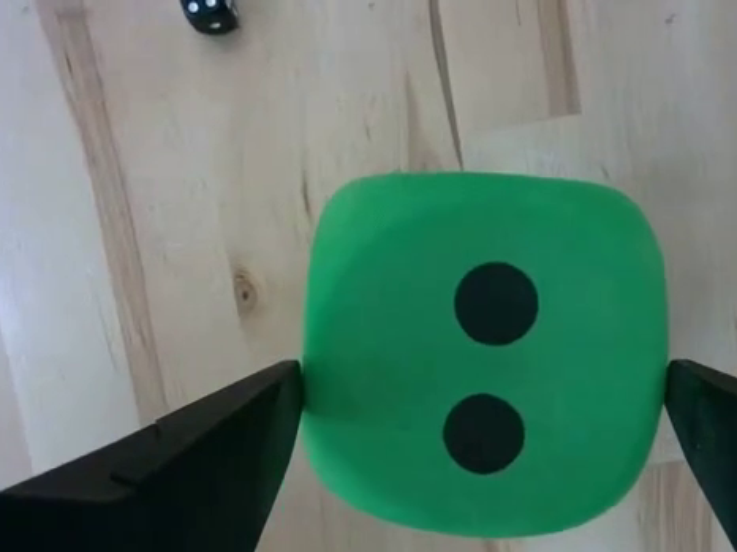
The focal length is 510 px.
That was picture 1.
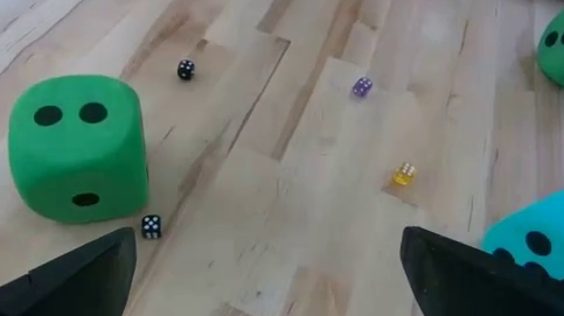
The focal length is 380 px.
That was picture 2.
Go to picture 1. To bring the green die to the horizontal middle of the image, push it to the left.
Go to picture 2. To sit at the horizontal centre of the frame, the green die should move right.
